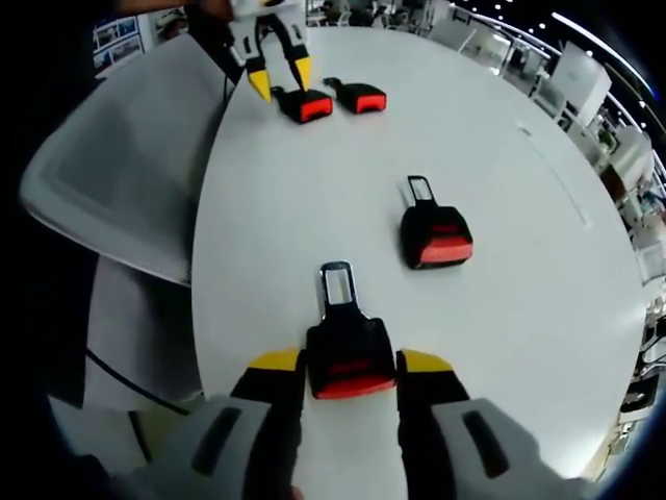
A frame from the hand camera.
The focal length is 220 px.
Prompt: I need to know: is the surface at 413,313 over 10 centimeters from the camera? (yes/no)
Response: Yes.

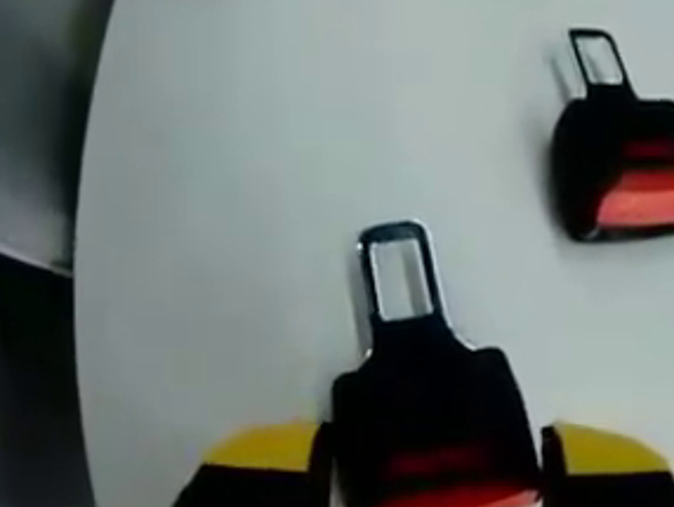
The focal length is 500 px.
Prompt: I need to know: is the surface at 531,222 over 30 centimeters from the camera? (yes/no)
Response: No.

